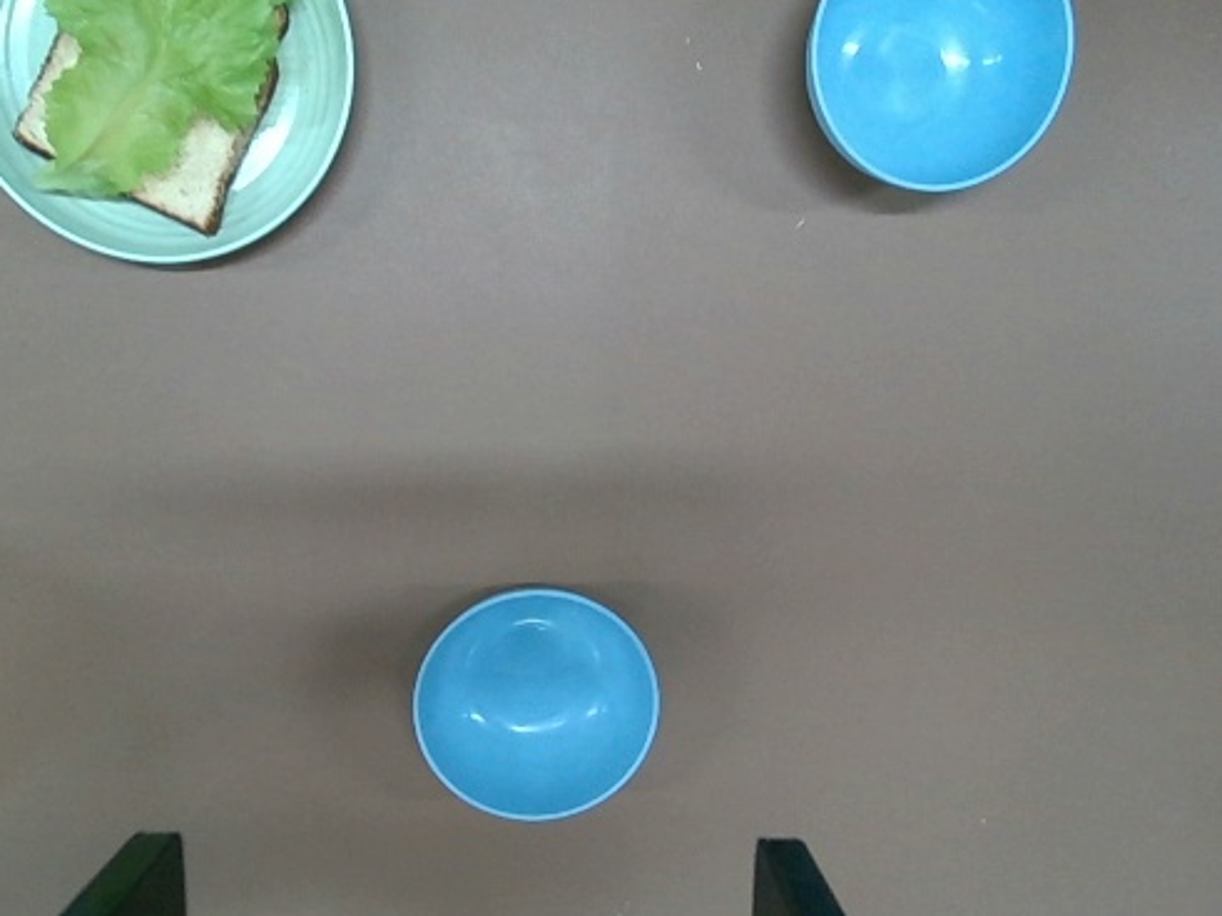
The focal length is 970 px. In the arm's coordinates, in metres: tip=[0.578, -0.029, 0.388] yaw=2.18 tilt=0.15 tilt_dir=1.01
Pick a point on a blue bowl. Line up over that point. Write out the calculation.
Blue bowl: at (536, 700)
Spot straight below the gripper: (475, 445)
Offset right in the picture ≈ 0.032 m
Offset up in the picture ≈ -0.153 m
Picture right, in the arm's axes = (cos(yaw), sin(yaw)) = (cos(2.18), sin(2.18)) = (-0.572, 0.820)
Picture up, in the arm's axes = (-sin(yaw), cos(yaw)) = (-0.820, -0.572)
Move = offset right × picture right + offset up × picture up = 0.032 × (-0.572, 0.820) + (-0.153) × (-0.820, -0.572) = (0.107, 0.114) m
New position = tip + move = (0.578, -0.029) + (0.107, 0.114) = (0.685, 0.085) m
Length of the move = √(0.107² + 0.114²) = 0.156 m
Lined up before the move (within 0.02 m)? 0.156 ≥ 0.02, so no
